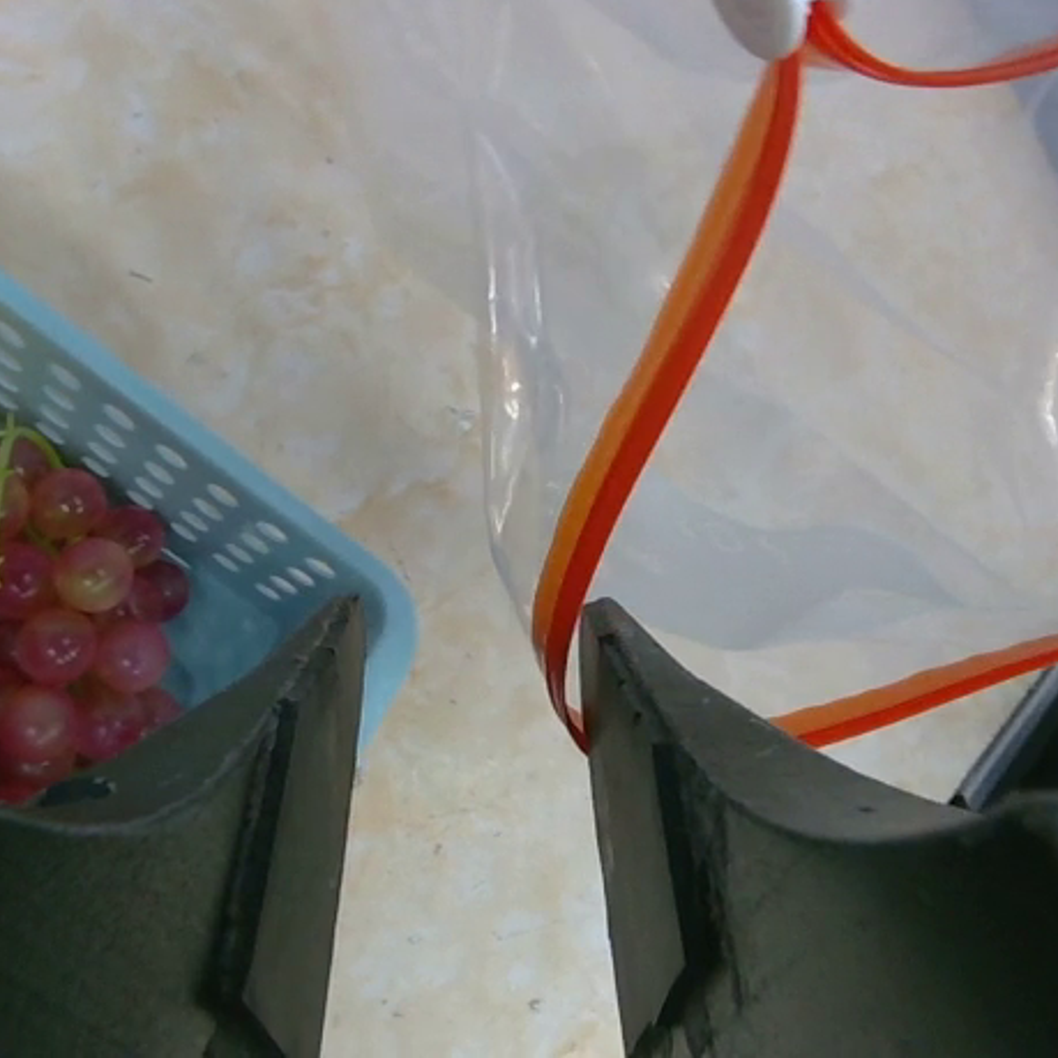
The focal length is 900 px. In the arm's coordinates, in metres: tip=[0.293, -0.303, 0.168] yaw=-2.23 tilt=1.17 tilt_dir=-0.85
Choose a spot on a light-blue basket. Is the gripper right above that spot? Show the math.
Light-blue basket: at (263, 561)
Where the gripper would land: (278, 679)
Offset right in the image ≈ -0.016 m
Offset up in the image ≈ 0.028 m
Image right, in the arm's axes = (cos(yaw), sin(yaw)) = (cos(-2.23), sin(-2.23)) = (-0.612, -0.790)
Image up, in the arm's axes = (-sin(yaw), cos(yaw)) = (0.790, -0.612)
Move = offset right × image right + offset up × image up = -0.016 × (-0.612, -0.790) + 0.028 × (0.790, -0.612) = (0.032, -0.004) m
Target = tip + move = (0.293, -0.303) + (0.032, -0.004) = (0.325, -0.307) m
Distance to move = √(0.032² + (-0.004)²) = 0.032 m
Lined up (within 0.02 m)? 0.032 ≥ 0.02, so no
